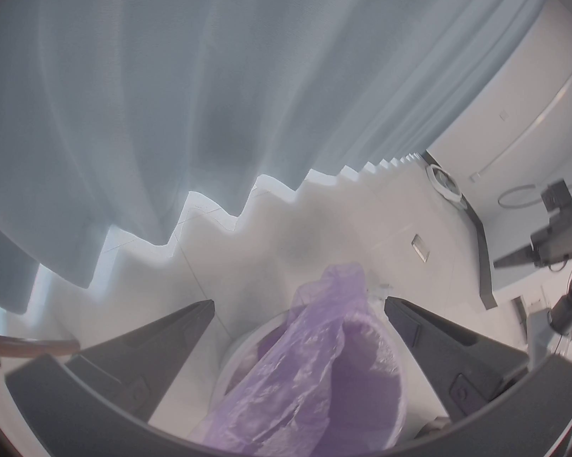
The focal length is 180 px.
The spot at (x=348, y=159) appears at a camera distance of 26.6 inches.
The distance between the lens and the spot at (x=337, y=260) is 21.9 inches.
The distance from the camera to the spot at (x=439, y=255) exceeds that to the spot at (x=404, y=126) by 6.6 inches.
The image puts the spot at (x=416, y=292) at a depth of 23.2 inches.
